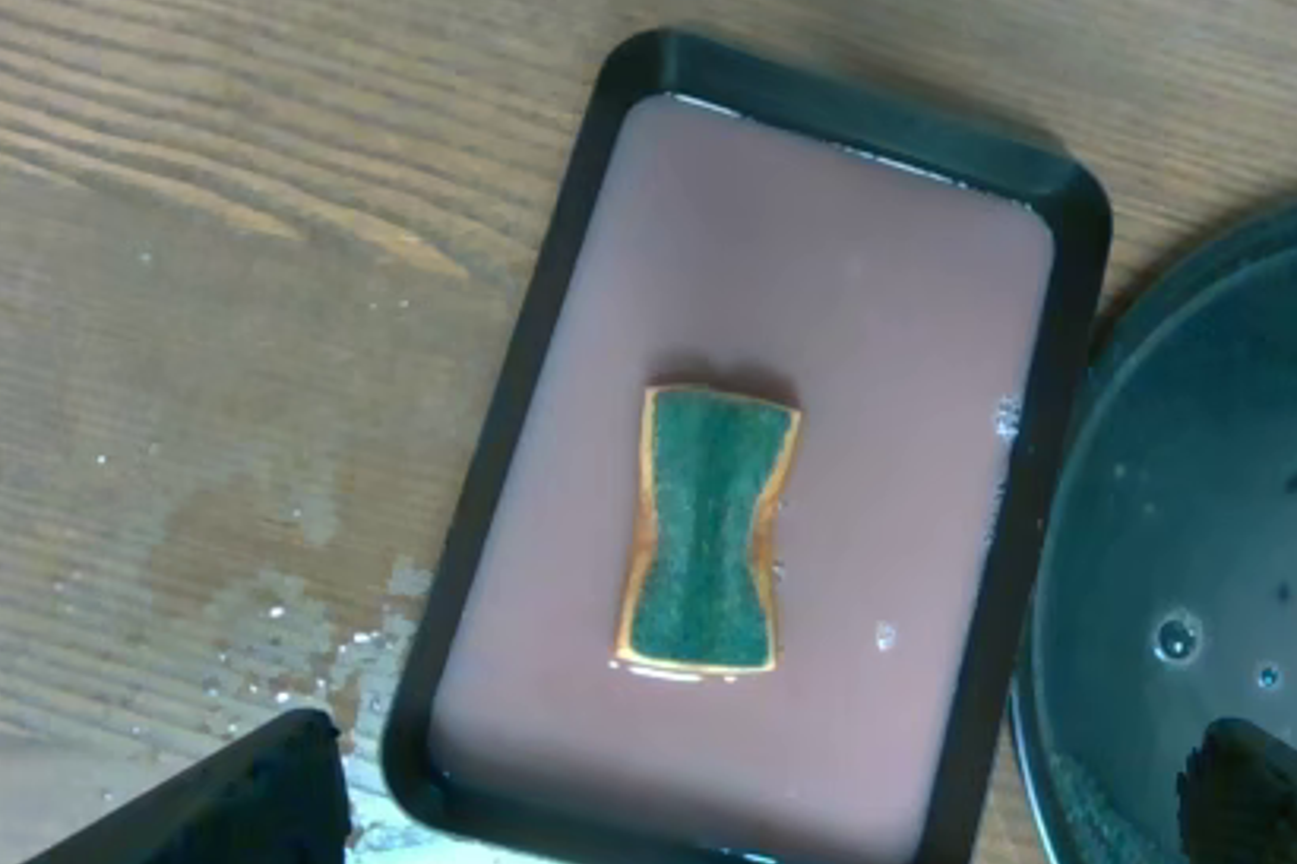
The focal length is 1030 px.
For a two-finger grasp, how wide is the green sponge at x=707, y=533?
4.3cm

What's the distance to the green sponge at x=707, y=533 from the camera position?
34.1cm

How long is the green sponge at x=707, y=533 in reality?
9.4cm

